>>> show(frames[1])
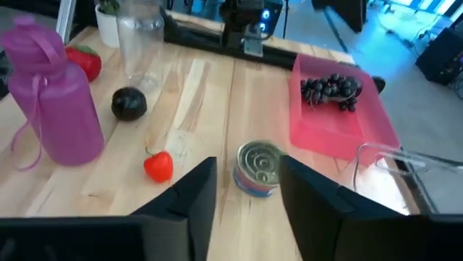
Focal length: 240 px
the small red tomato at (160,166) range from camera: 332 millimetres
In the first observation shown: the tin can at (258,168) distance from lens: 347 millimetres
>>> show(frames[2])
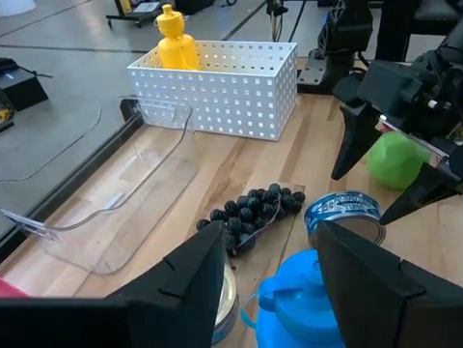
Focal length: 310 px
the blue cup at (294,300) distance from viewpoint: 174 millimetres
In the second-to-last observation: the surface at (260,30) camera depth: 662 millimetres
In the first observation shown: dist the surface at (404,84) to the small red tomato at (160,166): 3257 millimetres
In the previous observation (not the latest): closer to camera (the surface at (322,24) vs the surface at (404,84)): the surface at (404,84)
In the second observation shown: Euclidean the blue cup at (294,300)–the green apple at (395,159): 297 millimetres
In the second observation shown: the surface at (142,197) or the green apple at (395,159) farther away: the surface at (142,197)
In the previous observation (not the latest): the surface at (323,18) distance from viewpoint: 3643 millimetres
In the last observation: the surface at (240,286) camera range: 357 millimetres
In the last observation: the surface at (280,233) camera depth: 404 millimetres
